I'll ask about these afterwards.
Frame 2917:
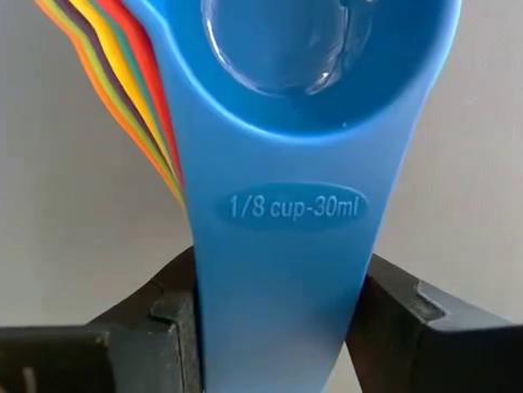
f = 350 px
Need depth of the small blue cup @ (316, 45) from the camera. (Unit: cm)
7.1 centimeters.
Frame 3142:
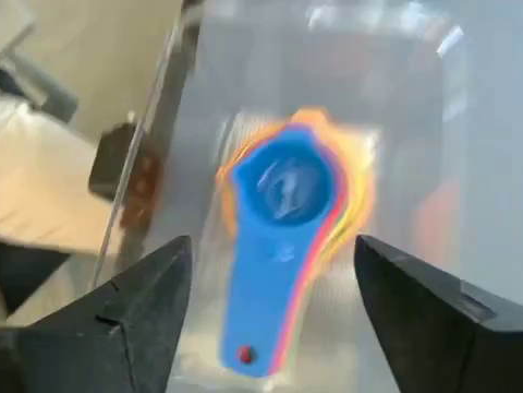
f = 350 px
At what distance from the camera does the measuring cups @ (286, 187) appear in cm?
20.0 centimeters.
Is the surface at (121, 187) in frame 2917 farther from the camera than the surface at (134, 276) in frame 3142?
Yes.
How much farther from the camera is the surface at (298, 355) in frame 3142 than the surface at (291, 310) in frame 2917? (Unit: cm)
15.3 centimeters.
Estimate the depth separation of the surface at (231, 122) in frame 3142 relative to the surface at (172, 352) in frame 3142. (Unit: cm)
19.5 centimeters.
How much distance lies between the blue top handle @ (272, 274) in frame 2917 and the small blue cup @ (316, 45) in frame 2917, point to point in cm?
4.7 centimeters.
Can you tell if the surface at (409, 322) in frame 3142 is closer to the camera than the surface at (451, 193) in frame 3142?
Yes.
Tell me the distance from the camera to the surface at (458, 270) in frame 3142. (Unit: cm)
23.1 centimeters.
